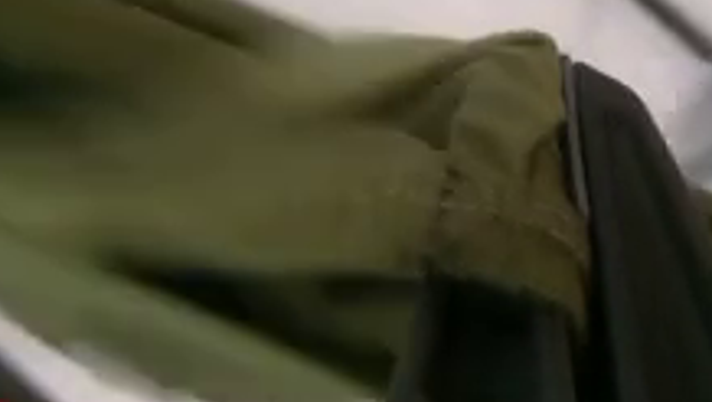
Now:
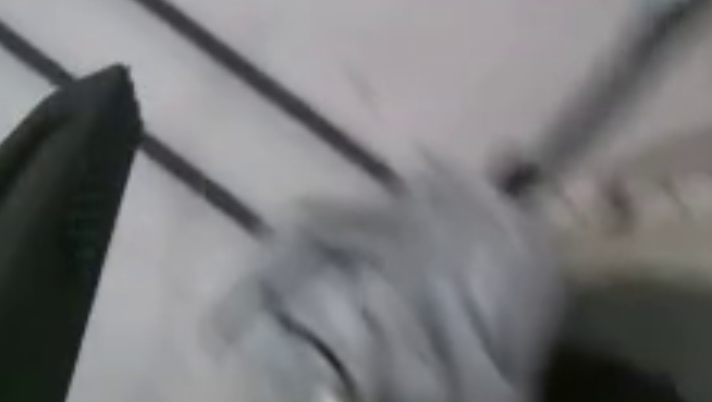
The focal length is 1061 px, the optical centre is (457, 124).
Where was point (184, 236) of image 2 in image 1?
[590, 20]
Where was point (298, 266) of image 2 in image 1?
out of view
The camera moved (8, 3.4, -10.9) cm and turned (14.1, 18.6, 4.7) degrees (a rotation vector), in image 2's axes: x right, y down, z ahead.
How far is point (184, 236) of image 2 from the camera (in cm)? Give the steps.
Match in image 1: (590, 20)
Lens distortion: small
Without the rotation = (590, 20) rotated by (-14.1, -18.6, -4.7) degrees = (242, 289)
Shift in x = 242 - 184 = 58 px
Pixels from centre = 242 - 457 = -215 px
Depth = (focal length × move right - pixels from centre × move ahead) / shift = (1061 × 8 - (-215) × (-10.9)) / 58 = (8488 - 2343.5) / 58 = 6144.5 / 58 = 105.9 cm
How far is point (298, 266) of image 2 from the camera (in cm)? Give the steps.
Match in image 1: out of view, so can't triangulate
Depth by eye ≈ 60.8 cm
